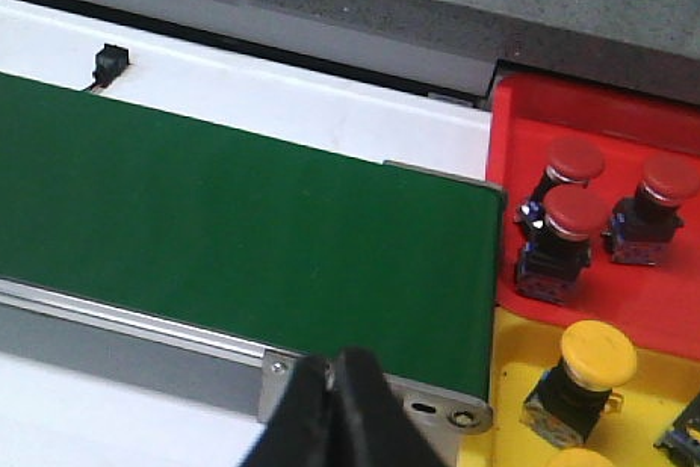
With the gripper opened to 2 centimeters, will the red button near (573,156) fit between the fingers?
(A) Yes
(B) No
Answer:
B
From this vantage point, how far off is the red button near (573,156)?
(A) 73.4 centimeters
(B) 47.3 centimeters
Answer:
B
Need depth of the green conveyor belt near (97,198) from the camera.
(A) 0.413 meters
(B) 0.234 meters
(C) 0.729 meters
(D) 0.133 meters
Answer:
A
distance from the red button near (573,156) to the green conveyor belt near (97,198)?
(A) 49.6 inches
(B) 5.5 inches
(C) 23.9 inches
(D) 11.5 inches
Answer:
D
